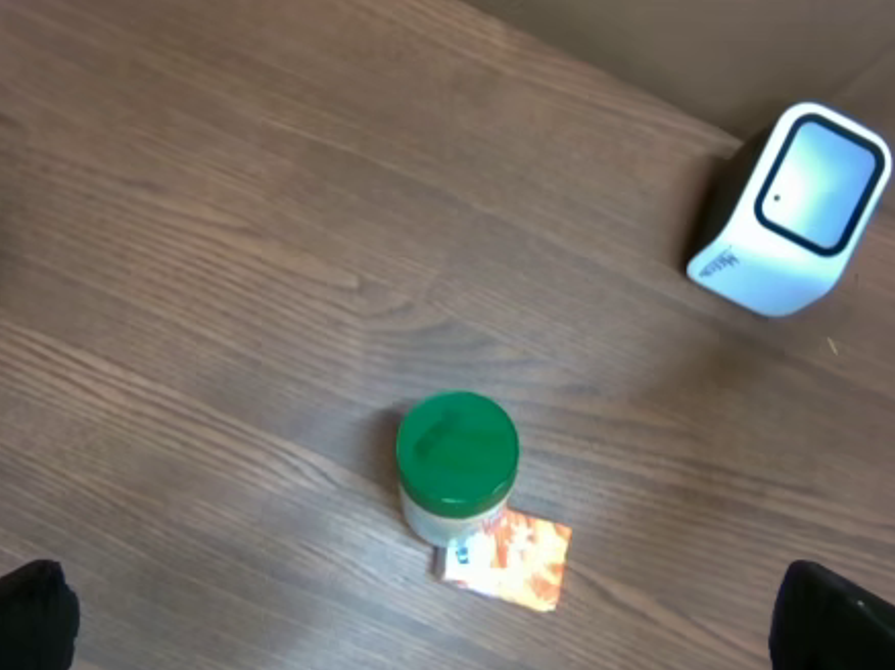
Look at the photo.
Is the measured width of the orange packet above 100 millimetres?
(1) No
(2) Yes
-> 1
For grasp planning: is the width of the green-lidded jar more than 100 millimetres?
(1) Yes
(2) No
-> 2
Considering only the vertical axis of the image, is the orange packet down or up from the green-lidded jar?
(1) down
(2) up
-> 1
